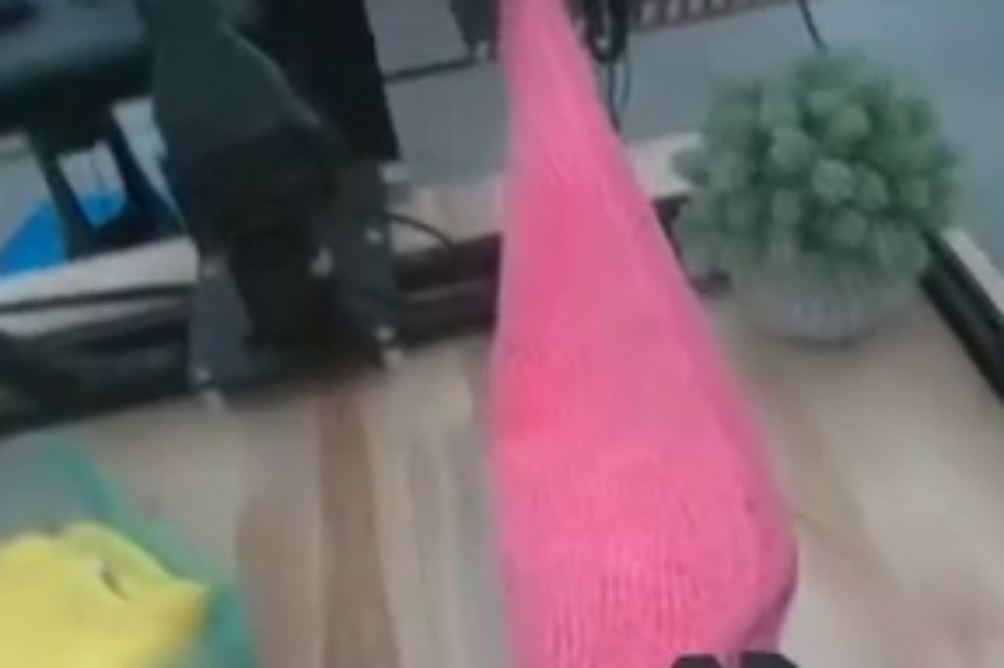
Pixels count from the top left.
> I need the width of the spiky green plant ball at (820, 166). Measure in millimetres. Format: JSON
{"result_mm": 141}
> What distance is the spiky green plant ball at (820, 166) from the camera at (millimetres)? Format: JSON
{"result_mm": 548}
